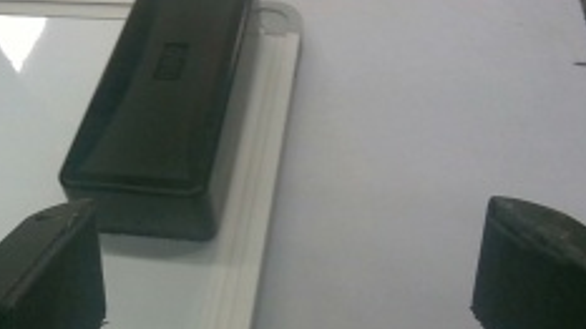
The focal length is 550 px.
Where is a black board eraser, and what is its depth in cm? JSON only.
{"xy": [152, 151], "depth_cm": 18.2}
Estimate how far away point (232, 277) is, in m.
0.187
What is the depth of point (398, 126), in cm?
23.6
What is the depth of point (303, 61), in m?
0.263
